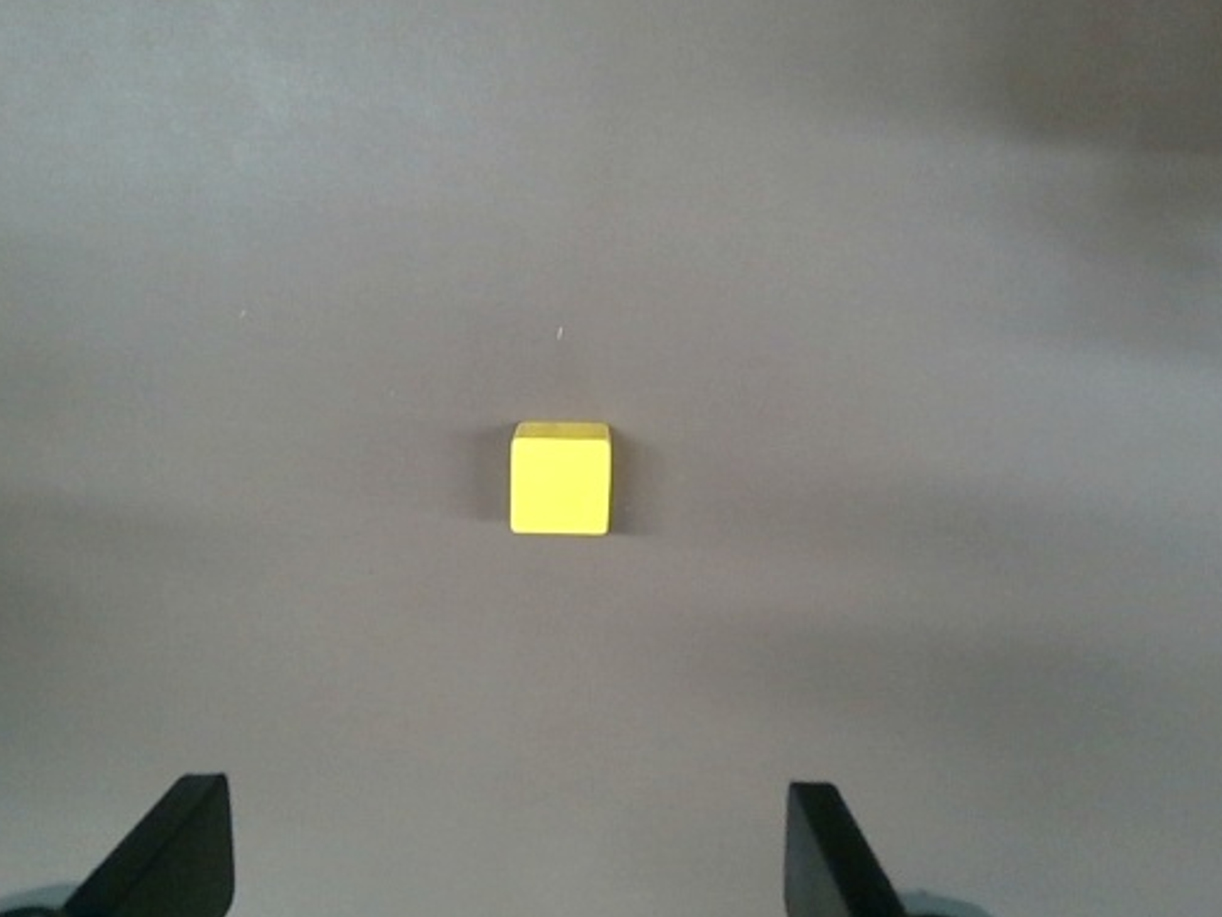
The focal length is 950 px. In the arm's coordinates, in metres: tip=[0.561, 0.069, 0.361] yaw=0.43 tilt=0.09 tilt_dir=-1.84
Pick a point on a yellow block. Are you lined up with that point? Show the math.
Yellow block: pixel (560, 458)
Going straight down, the gripper lands at: (589, 464)
Offset right in the picture ≈ -0.014 m
Offset up in the picture ≈ 0.002 m
Picture right, in the arm's axes = (cos(yaw), sin(yaw)) = (cos(0.43), sin(0.43)) = (0.909, 0.417)
Picture up, in the arm's axes = (-sin(yaw), cos(yaw)) = (-0.417, 0.909)
Move = offset right * picture right + offset up * picture up = -0.014 * (0.909, 0.417) + 0.002 * (-0.417, 0.909) = (-0.014, -0.004) m
Goal = tip + move = (0.561, 0.069) + (-0.014, -0.004) = (0.547, 0.065) m
Distance to move = sqrt((-0.014)^2 + (-0.004)^2) = 0.015 m
Lined up (within 0.02 m)? 0.015 < 0.02, so yes
